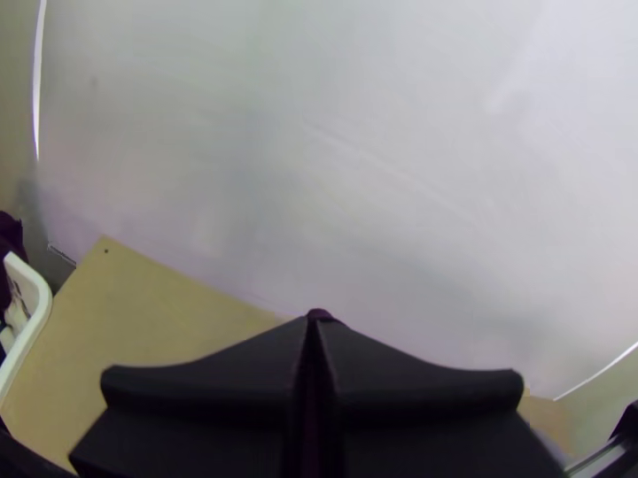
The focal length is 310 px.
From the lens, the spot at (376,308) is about 0.585 m away.
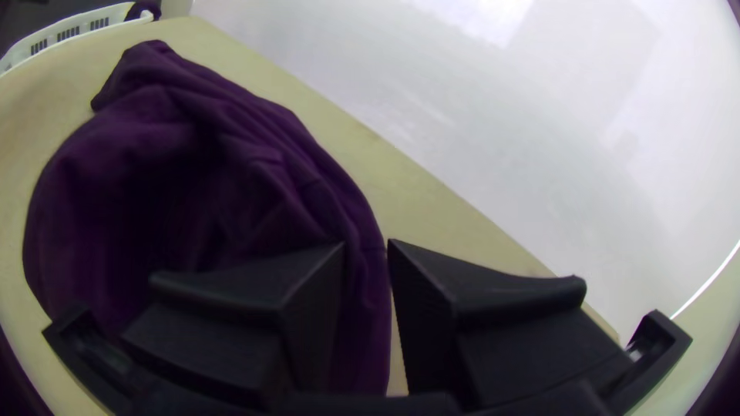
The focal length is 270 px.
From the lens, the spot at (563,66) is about 0.306 m away.
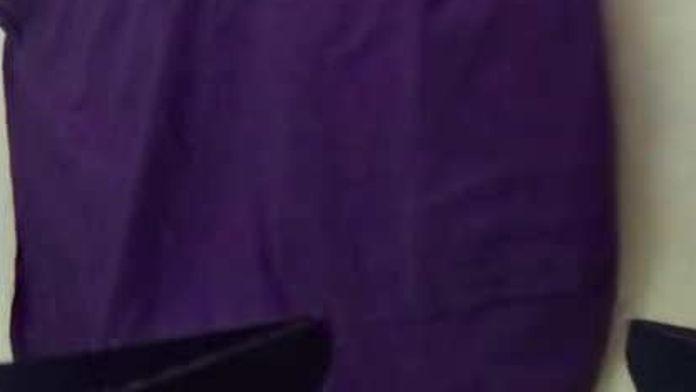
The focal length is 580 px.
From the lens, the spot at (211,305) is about 0.269 m away.
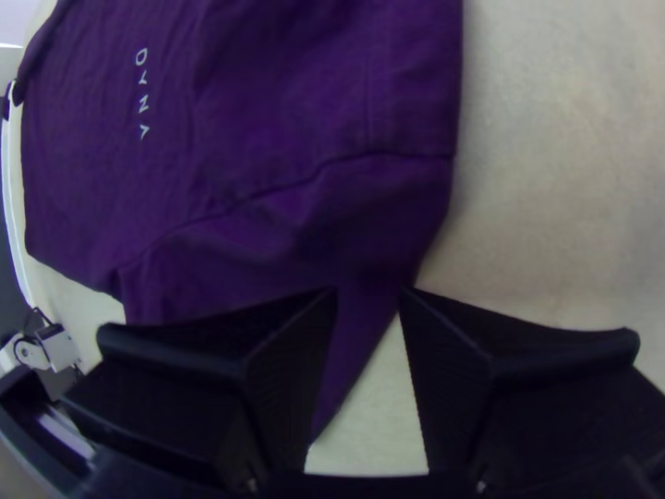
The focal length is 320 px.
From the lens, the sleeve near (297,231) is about 0.114 m away.
